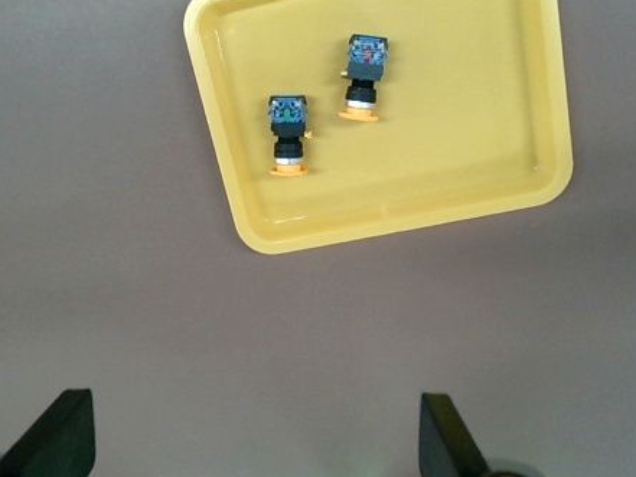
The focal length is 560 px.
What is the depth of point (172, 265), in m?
0.618
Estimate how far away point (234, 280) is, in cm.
61.8
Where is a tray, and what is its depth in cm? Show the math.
Location: (470, 71)
Endpoints: (210, 136), (562, 49)
Span in pixels = √((562 − 210)² + (136 − 49)²) = 363 px
Real span ≈ 33.6 cm
Distance = focal length × real span ÷ span in pixels = 560 × 33.6 ÷ 363 = 51.8 cm
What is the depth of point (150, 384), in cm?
66.5
